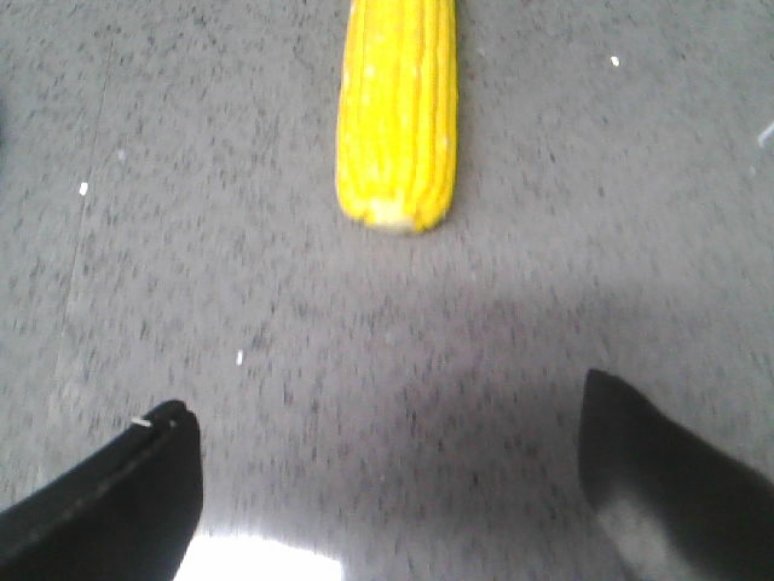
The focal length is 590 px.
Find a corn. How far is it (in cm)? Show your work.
Position in the image: (396, 139)
Edges: (339, 113), (456, 117)
Apparent size = sqrt((456 - 339)^2 + (117 - 113)^2) = 117 px
True size: about 5.0 cm
Distance from the camera = focal length * true size / apparent size = 590 * 5.0 / 117 = 25.2 cm
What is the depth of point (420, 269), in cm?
26.8
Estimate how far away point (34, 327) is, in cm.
25.6
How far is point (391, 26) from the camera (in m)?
0.254
